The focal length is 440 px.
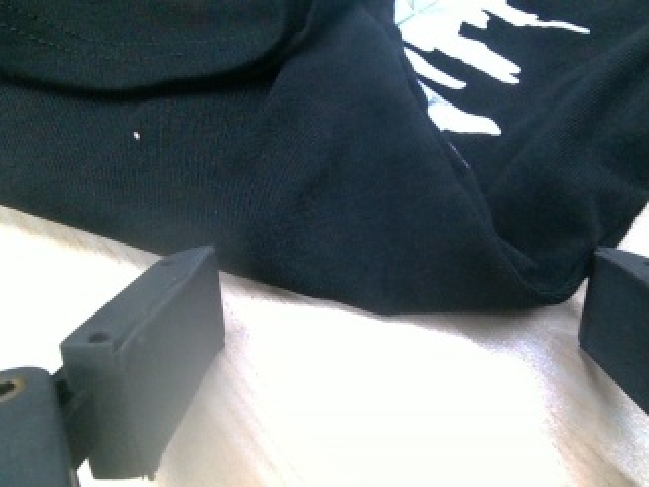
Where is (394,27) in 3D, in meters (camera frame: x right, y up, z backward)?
(0.023, 0.070, -0.141)

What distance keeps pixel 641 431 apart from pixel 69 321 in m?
0.12

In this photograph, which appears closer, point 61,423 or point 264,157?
point 61,423

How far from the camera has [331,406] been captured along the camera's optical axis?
0.312 feet

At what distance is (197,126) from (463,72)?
0.266ft

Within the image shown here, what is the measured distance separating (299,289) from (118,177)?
0.162 feet

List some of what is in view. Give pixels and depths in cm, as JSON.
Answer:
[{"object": "T-shirt", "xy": [359, 214], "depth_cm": 9.4}]

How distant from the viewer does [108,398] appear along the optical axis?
6.4cm

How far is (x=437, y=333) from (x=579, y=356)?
33mm

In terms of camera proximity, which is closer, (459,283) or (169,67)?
(459,283)

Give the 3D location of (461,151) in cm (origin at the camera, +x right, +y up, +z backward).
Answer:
(3.7, 2.5, -11.7)

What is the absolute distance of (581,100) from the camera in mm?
99

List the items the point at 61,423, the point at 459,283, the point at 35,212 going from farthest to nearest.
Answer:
the point at 35,212 → the point at 459,283 → the point at 61,423

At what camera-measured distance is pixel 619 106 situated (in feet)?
0.32

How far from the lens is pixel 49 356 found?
0.10m

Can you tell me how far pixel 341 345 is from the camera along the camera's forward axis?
101mm

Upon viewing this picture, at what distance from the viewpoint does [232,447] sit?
0.09 m

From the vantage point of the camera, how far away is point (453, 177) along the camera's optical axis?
0.297 ft
